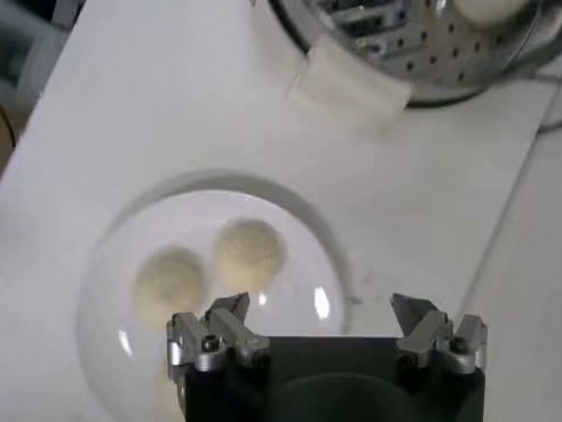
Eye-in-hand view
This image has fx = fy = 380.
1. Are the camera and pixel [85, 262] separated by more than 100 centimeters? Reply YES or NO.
NO
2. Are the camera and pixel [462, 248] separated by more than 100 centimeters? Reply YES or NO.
NO
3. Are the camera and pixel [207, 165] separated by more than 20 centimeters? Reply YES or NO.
YES
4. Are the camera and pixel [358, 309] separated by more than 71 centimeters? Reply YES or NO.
NO
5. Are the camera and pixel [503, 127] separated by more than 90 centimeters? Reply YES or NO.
NO
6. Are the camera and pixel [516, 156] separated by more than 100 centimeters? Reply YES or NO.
NO
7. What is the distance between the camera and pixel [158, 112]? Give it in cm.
43.3
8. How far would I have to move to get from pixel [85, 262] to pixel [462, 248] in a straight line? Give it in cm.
45.8
